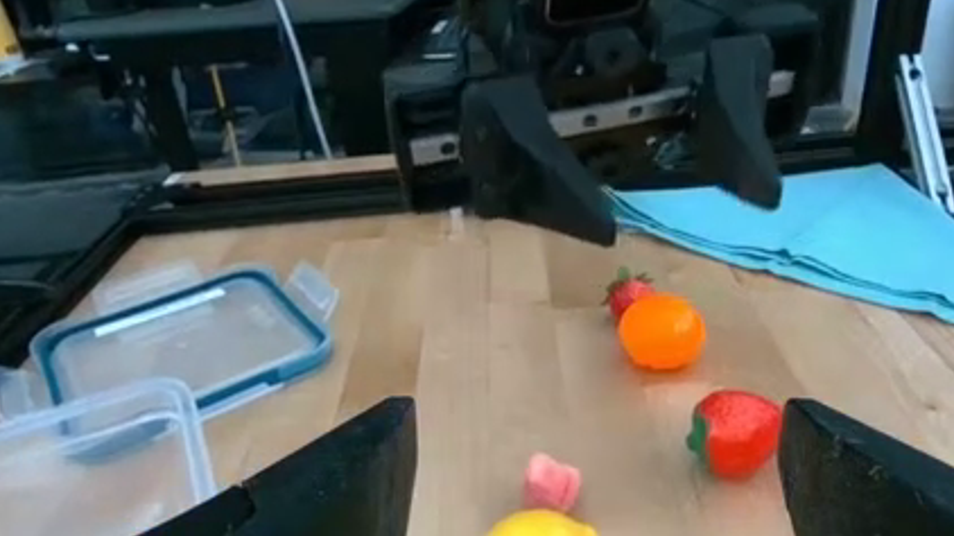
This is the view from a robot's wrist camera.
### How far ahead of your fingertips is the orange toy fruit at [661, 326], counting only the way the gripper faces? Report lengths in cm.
around 32.2 cm

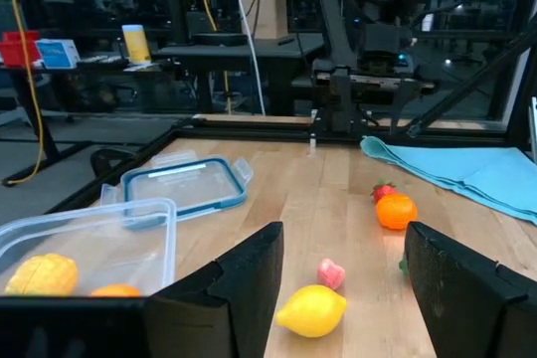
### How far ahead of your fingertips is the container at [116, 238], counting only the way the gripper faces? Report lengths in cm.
around 26.1 cm

